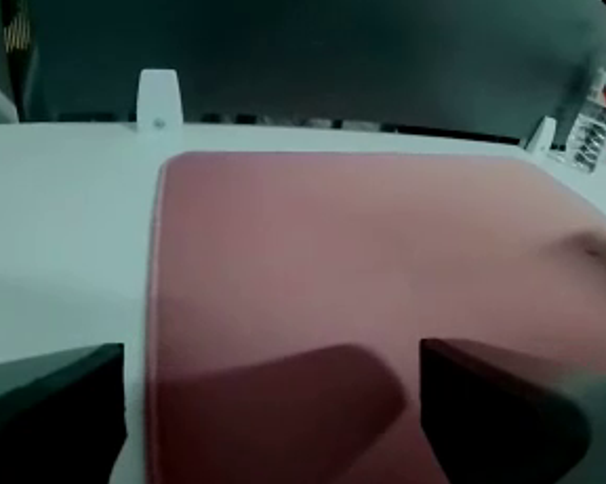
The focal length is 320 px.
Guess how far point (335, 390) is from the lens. It's roughly 4.7 in from the lens.
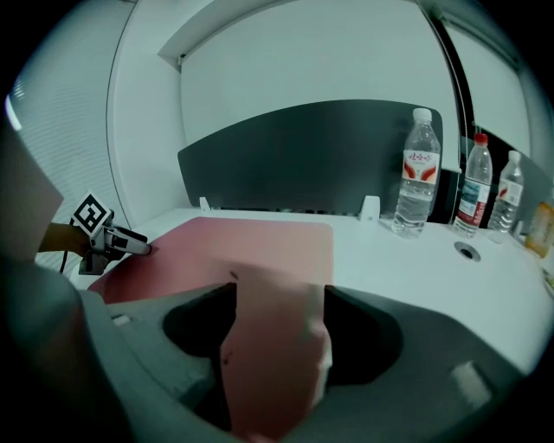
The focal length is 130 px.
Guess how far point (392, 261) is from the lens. It's roughly 5.9 in from the lens.
